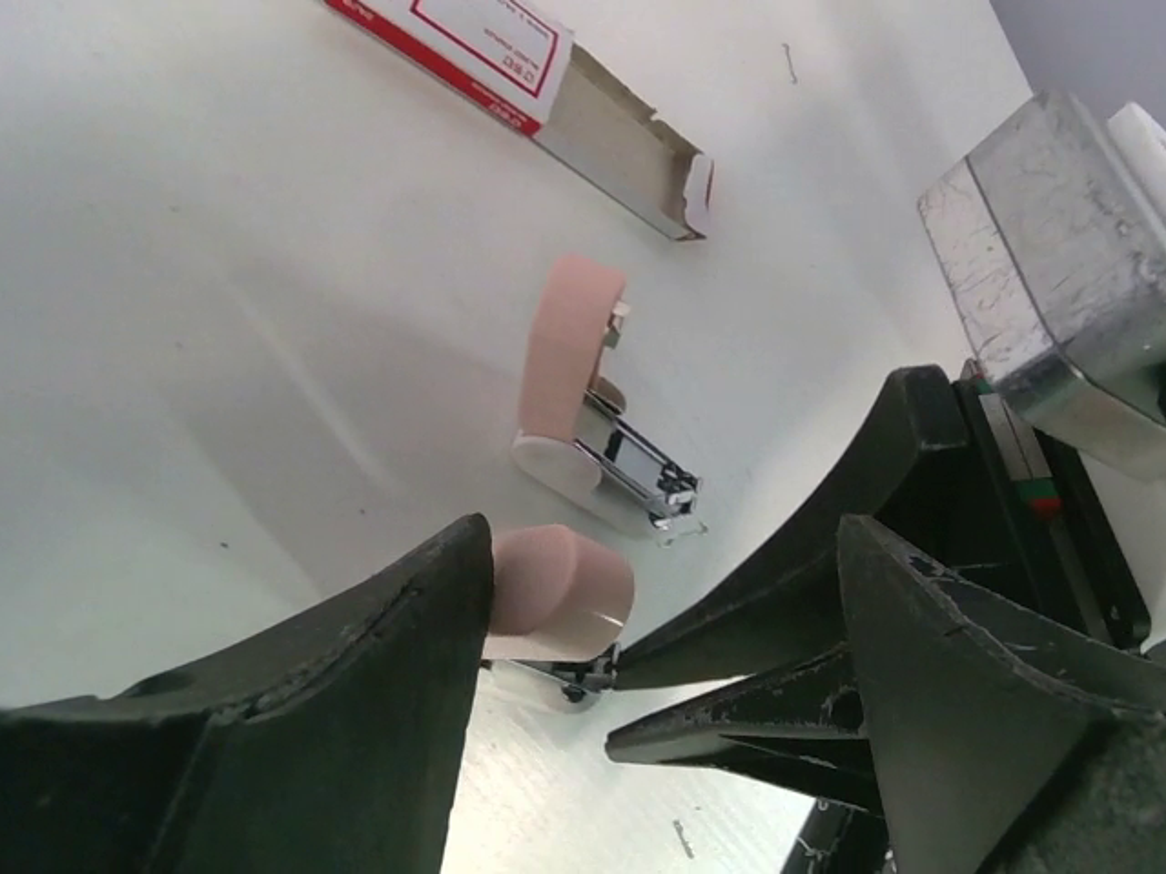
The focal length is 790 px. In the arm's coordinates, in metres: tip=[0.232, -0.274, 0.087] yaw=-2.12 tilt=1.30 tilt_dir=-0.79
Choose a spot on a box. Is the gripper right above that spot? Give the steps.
Box: at (490, 44)
Going straight down, the gripper lands at: (665, 534)
Offset right in the picture: about -0.016 m
Offset up in the picture: about 0.155 m
Picture right, in the arm's axes = (cos(yaw), sin(yaw)) = (cos(-2.12), sin(-2.12)) = (-0.522, -0.853)
Picture up, in the arm's axes = (-sin(yaw), cos(yaw)) = (0.853, -0.522)
Move = offset right * picture right + offset up * picture up = -0.016 * (-0.522, -0.853) + 0.155 * (0.853, -0.522) = (0.141, -0.067) m
Target = tip + move = (0.232, -0.274) + (0.141, -0.067) = (0.373, -0.341) m
Length of the move = sqrt(0.141^2 + (-0.067)^2) = 0.156 m
Lined up (within 0.02 m)? 0.156 >= 0.02, so no
